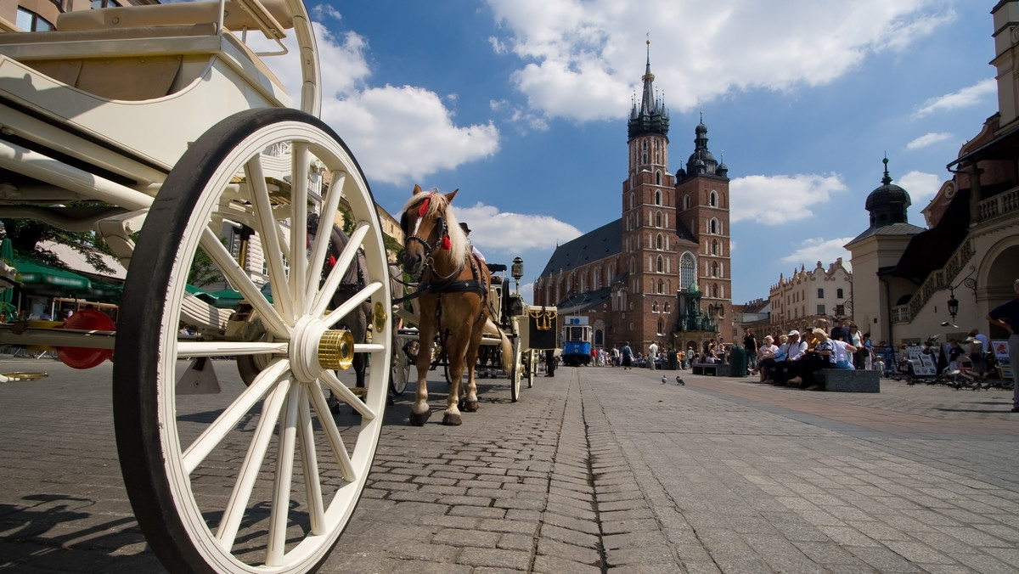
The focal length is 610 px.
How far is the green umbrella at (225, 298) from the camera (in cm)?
424.6
